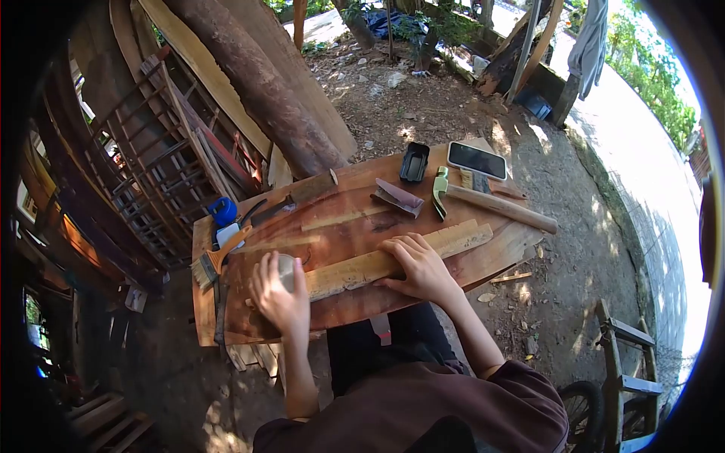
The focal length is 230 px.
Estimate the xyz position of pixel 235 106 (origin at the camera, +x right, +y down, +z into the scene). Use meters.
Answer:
(-0.703, -0.661, 0.965)

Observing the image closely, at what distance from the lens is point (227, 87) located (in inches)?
33.52

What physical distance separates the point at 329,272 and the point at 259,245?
0.587 feet

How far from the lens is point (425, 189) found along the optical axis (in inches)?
18.48

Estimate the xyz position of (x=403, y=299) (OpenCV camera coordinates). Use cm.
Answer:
(6.5, 12.0, 38.7)

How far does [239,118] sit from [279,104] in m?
0.310

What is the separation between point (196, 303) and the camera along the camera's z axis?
0.405m

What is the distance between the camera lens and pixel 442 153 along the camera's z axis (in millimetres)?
509

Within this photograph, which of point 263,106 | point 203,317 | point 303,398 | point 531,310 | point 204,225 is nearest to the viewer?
point 303,398

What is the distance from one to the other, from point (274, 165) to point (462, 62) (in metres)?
2.356

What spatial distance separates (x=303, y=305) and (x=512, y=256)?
0.409 meters

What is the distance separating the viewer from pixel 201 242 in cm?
46.0

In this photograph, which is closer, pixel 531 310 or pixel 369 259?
pixel 369 259

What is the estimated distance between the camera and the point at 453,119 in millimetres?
1743

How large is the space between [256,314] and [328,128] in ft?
4.000

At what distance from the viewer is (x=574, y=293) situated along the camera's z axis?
0.982 m

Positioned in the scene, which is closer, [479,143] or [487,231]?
[487,231]

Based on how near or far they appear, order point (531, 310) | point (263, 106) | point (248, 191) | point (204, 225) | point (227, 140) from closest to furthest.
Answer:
point (204, 225) → point (263, 106) → point (531, 310) → point (227, 140) → point (248, 191)

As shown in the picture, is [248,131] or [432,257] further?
[248,131]

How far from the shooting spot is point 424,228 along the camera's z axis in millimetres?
438

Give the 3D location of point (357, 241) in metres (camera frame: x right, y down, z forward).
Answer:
(-0.016, 0.022, 0.438)

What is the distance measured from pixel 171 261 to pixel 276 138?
129.4cm

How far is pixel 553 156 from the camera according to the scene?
4.383ft
